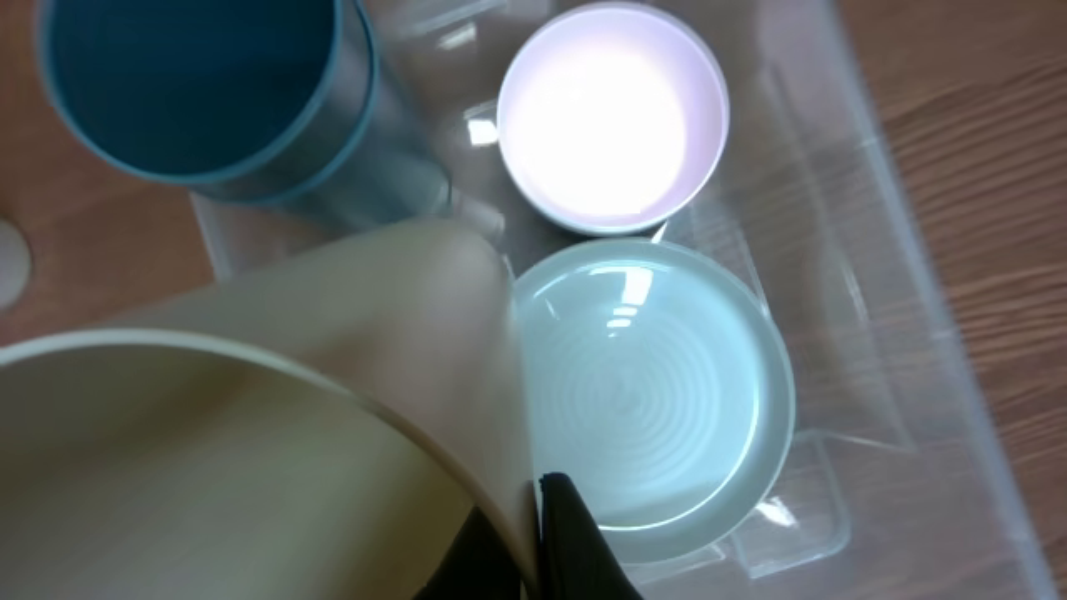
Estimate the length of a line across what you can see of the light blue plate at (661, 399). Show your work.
Actual size ≈ 19.1 cm
Edges: (642, 240), (679, 555)
Size in pixels = √((679 - 642)² + (555 - 240)²) = 317 px
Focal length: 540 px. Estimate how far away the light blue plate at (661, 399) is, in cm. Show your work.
Depth = focal length · actual size / size in pixels = 540 · 19.1 / 317 = 32.5 cm
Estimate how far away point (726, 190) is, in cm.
35.0
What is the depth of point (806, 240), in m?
0.345
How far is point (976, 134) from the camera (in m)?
0.341
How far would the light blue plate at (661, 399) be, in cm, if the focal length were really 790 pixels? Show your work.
Depth = focal length · actual size / size in pixels = 790 · 19.1 / 317 = 47.6 cm
